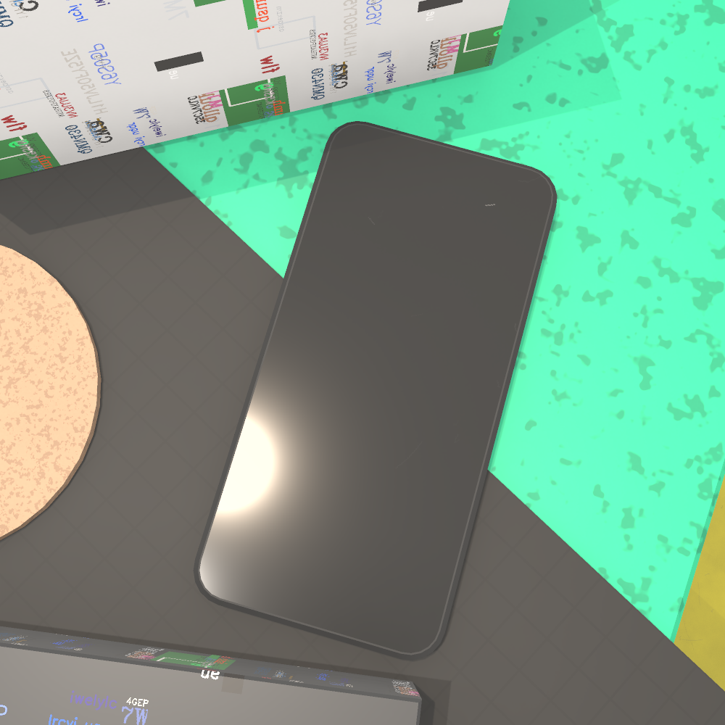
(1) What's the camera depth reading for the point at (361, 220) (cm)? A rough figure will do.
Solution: 30 cm
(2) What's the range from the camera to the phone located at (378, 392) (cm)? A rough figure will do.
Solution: 29 cm
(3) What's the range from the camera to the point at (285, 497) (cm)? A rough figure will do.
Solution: 28 cm
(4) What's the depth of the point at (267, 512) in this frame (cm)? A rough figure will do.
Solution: 28 cm
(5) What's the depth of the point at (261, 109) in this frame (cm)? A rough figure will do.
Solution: 31 cm
